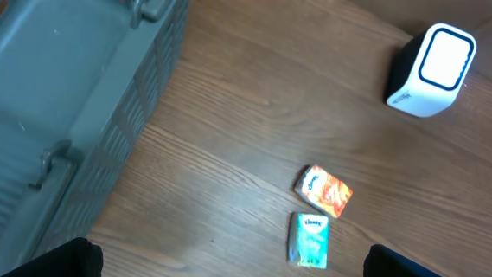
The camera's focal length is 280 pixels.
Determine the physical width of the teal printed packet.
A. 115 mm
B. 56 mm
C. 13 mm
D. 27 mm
B. 56 mm
